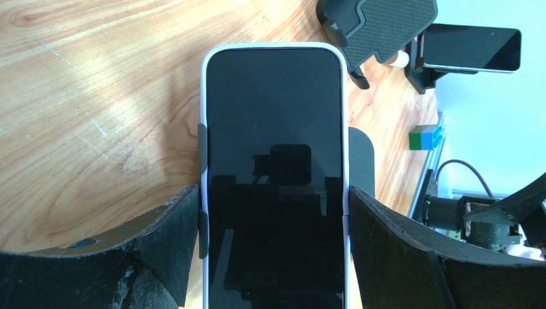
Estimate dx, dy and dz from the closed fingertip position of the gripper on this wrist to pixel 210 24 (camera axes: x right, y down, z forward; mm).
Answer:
(-40, -98, 18)

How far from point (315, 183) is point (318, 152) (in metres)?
0.015

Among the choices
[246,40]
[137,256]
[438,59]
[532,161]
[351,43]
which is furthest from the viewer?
[532,161]

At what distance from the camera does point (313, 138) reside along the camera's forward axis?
0.436 ft

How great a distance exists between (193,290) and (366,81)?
0.715 feet

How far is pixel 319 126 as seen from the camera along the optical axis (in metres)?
0.133

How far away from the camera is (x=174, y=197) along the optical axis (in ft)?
0.383

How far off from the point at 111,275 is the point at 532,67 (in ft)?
2.616

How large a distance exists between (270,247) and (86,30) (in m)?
0.126

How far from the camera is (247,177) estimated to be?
132mm

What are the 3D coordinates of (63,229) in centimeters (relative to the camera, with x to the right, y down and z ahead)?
(-9.0, 3.0, 11.5)

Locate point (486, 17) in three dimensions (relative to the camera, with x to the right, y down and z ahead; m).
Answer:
(0.425, -0.285, 0.561)

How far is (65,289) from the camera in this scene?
0.051 meters

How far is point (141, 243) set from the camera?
0.074 m

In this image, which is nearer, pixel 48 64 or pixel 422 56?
pixel 48 64

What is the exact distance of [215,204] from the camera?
0.131 m

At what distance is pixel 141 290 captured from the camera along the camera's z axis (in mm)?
74

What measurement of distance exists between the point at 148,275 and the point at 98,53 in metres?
0.101

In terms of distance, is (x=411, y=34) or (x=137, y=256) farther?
(x=411, y=34)

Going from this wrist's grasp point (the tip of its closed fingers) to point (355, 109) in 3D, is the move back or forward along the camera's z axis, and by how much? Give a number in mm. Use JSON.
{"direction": "forward", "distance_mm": 174}

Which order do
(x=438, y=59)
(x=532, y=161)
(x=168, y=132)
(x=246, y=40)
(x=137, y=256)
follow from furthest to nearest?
(x=532, y=161) > (x=438, y=59) > (x=246, y=40) > (x=168, y=132) > (x=137, y=256)

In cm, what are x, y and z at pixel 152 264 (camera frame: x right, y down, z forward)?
(-3.7, 3.1, 8.1)

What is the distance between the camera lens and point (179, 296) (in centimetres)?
10.5

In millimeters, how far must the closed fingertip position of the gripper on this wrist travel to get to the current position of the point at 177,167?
56

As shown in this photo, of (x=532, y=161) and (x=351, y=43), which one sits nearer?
(x=351, y=43)

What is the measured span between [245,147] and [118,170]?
0.061 meters

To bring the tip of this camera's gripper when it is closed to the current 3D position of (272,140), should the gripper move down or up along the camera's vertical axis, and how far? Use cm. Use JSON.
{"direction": "up", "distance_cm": 2.5}
